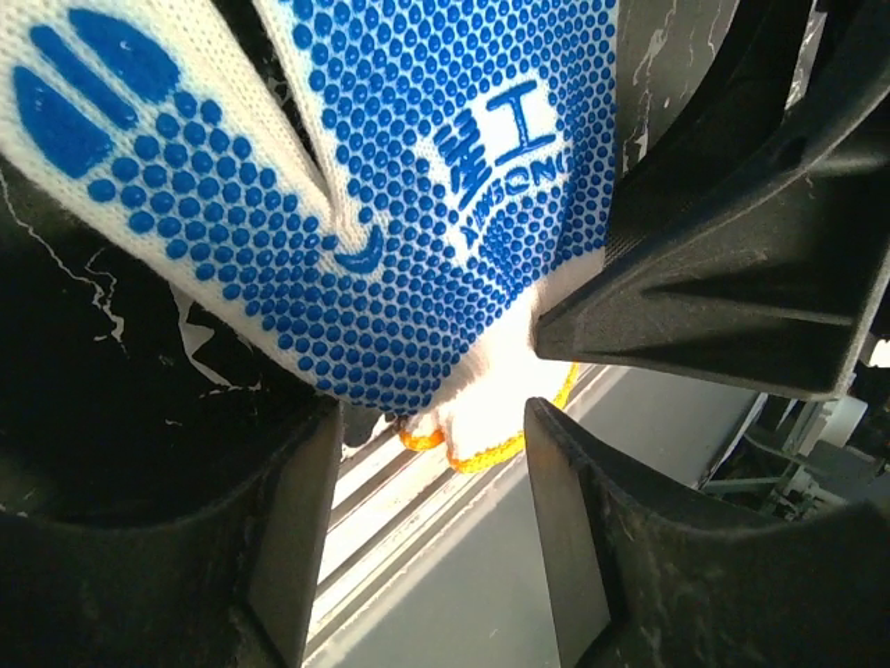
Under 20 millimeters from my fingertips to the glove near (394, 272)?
Nope

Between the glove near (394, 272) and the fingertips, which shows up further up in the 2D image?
The glove near (394, 272)

